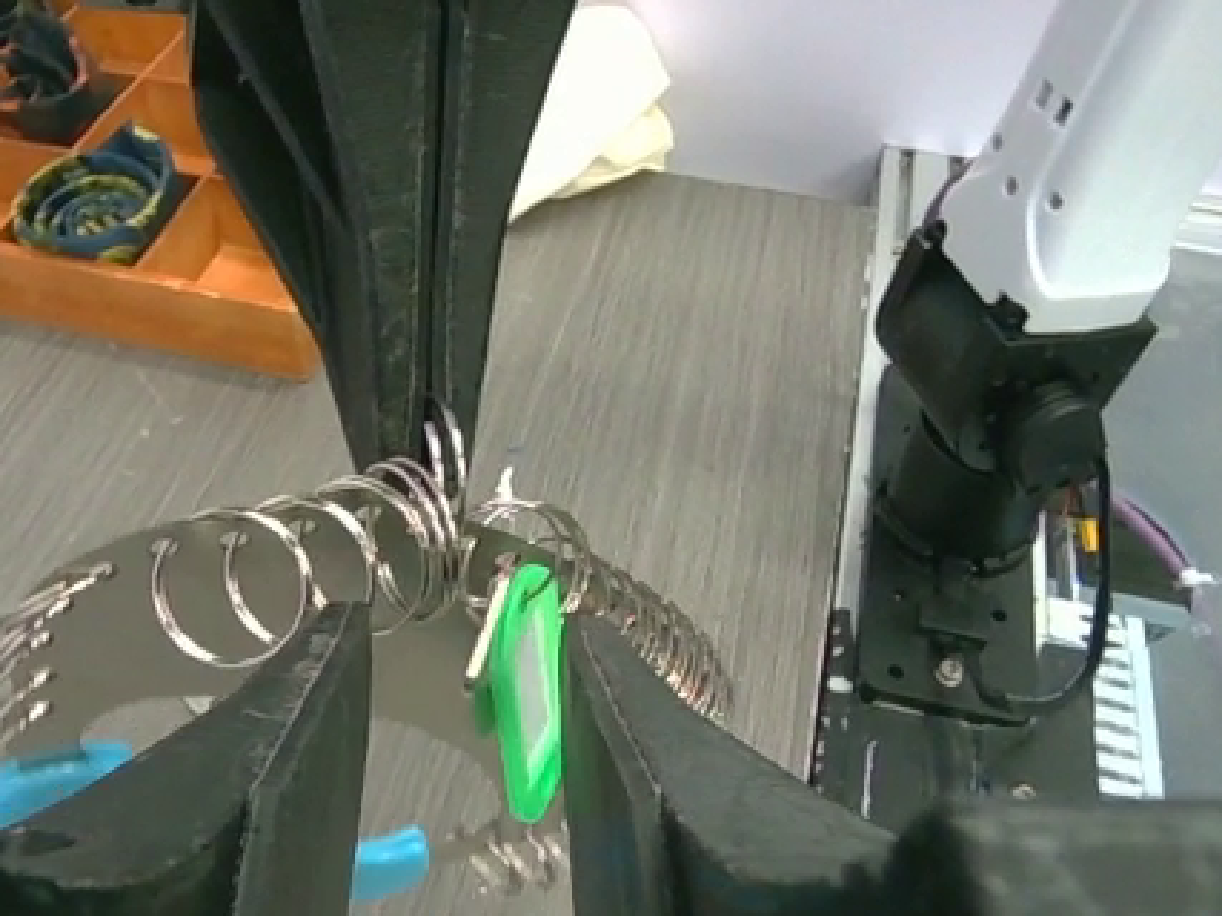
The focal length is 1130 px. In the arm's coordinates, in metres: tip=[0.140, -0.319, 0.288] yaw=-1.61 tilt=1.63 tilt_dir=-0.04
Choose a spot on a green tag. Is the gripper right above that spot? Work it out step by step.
Green tag: pixel (525, 685)
Going straight down, the gripper lands at: (462, 706)
Gap right in the image ≈ 0.009 m
Gap up in the image ≈ 0.003 m
Image right, in the arm's axes = (cos(yaw), sin(yaw)) = (cos(-1.61), sin(-1.61)) = (-0.039, -0.999)
Image up, in the arm's axes = (-sin(yaw), cos(yaw)) = (0.999, -0.039)
Move = gap right · image right + gap up · image up = 0.009 · (-0.039, -0.999) + 0.003 · (0.999, -0.039) = (0.003, -0.009) m
Goal = tip + move = (0.140, -0.319) + (0.003, -0.009) = (0.143, -0.328) m
Distance to move = √(0.003² + (-0.009)²) = 0.009 m
Lined up (within 0.02 m)? 0.009 < 0.02, so yes
